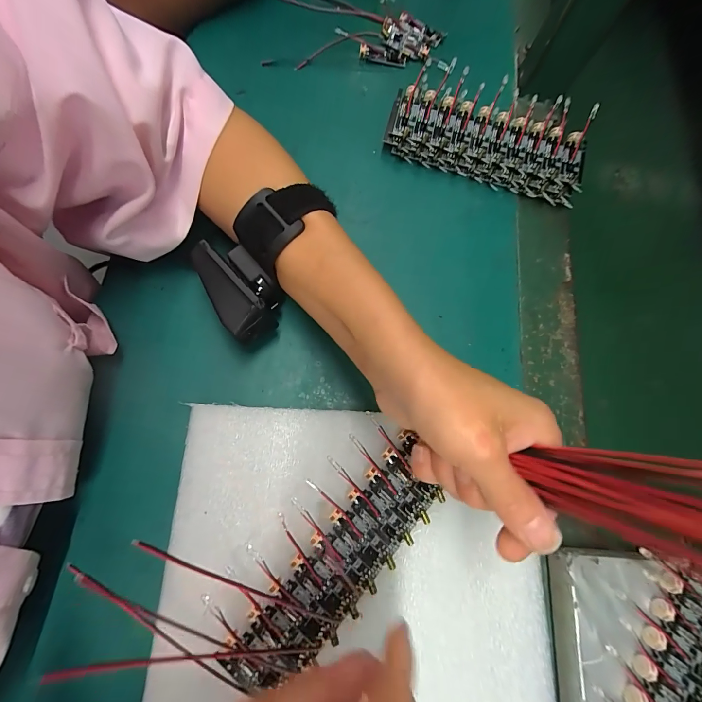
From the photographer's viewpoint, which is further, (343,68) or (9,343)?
(343,68)

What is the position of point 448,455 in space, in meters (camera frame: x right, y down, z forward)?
(0.042, 0.045, 0.150)

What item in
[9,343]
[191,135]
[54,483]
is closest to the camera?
[9,343]

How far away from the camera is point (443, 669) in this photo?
19.3 cm

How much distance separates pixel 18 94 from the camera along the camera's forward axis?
0.452ft

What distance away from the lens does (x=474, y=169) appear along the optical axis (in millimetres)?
294

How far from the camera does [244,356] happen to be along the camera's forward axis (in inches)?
9.54

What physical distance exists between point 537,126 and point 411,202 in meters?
0.119

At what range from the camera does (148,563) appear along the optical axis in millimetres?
205

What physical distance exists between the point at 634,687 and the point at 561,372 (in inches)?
7.11

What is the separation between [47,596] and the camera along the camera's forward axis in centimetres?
20.0

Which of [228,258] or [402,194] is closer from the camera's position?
[228,258]

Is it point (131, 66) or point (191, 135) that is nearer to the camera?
point (131, 66)

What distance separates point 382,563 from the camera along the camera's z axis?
0.201 metres

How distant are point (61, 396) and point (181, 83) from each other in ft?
0.587

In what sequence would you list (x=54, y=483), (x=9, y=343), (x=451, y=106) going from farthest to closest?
(x=451, y=106) > (x=54, y=483) > (x=9, y=343)

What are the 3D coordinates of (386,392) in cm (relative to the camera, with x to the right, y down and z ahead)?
(1.7, 2.0, 17.0)

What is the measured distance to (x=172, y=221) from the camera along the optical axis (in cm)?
21.8

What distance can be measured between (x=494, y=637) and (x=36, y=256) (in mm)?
331

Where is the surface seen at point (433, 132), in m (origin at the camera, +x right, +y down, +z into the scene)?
(0.068, -0.180, 0.287)

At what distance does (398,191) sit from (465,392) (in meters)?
0.222

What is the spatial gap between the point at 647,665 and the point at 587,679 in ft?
0.110

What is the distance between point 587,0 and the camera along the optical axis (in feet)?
0.882
